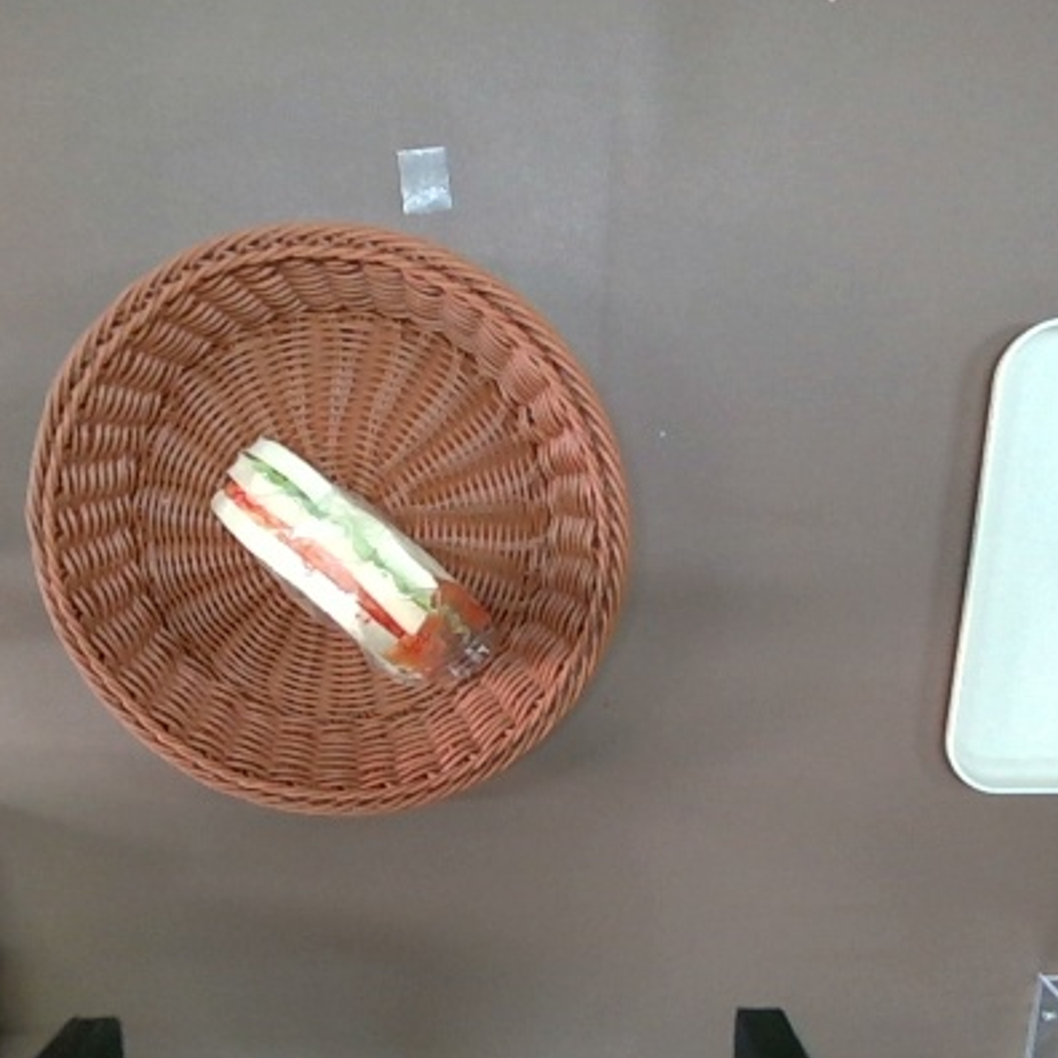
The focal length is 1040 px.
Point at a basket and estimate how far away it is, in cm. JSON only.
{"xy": [121, 661], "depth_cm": 53.8}
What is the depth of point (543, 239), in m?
0.525
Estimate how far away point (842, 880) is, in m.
0.623
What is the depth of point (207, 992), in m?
0.639
